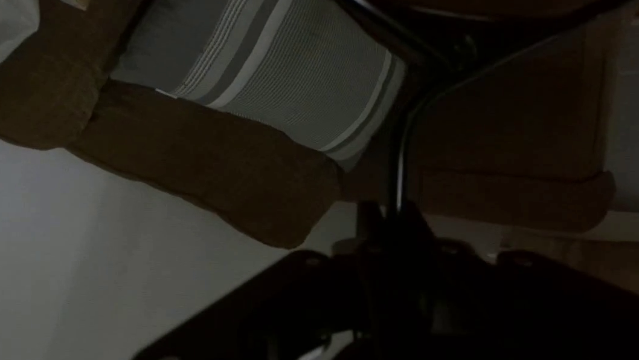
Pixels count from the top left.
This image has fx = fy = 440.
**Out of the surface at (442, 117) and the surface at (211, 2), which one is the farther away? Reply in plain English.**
Ranking the surface at (442, 117) and the surface at (211, 2) by depth, the farther comes out as the surface at (442, 117).

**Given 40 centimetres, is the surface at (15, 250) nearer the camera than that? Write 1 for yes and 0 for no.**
0

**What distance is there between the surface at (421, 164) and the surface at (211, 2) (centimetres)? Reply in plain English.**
Taking depth into account, the surface at (421, 164) and the surface at (211, 2) are 59.7 centimetres apart.

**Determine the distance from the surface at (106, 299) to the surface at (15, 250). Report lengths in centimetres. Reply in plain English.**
Straight-line distance, the surface at (106, 299) to the surface at (15, 250): 25.8 centimetres.

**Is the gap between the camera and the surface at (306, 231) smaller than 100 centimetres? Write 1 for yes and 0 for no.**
0

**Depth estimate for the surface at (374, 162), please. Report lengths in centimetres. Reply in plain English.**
Measured from the camera, the surface at (374, 162) is 112.3 centimetres away.

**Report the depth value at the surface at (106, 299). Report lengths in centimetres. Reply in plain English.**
Relative to the camera, the surface at (106, 299) sits at a depth of 113.0 centimetres.

